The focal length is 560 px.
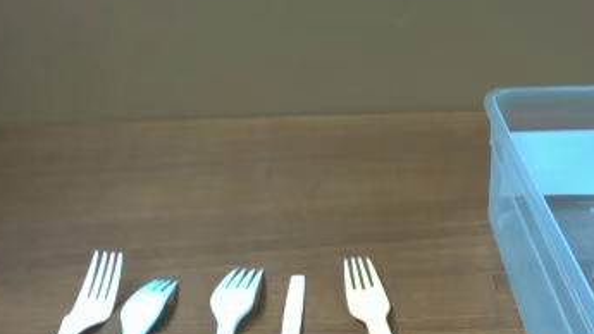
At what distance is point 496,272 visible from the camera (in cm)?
36.7

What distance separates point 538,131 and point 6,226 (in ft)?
1.40

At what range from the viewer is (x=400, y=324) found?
335 millimetres

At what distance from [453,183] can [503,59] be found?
0.613 feet

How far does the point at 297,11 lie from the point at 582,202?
0.33 m

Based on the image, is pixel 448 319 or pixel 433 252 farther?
pixel 433 252

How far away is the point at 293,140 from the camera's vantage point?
0.58m

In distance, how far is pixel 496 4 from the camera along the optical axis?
556 mm

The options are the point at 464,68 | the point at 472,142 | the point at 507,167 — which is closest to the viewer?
the point at 507,167

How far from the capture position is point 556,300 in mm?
238

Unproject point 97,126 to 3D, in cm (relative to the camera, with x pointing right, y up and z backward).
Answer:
(-21.7, 4.3, -64.9)

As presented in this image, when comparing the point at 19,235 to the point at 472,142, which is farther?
the point at 472,142

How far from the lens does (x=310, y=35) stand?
593 millimetres

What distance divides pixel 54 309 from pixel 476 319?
0.897 ft

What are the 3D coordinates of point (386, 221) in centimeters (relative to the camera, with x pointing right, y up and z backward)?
(7.1, -4.3, -43.6)

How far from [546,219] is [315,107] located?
407mm

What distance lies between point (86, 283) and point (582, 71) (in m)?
0.52

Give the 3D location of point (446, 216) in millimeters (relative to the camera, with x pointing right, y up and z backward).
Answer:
(119, -39, -432)

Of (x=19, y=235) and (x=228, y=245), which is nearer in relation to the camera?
(x=228, y=245)

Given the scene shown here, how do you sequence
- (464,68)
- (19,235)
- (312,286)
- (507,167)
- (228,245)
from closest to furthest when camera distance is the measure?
(507,167) → (312,286) → (228,245) → (19,235) → (464,68)

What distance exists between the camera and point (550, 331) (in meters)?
0.26

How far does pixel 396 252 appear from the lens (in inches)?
15.69

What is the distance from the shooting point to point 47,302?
0.39m
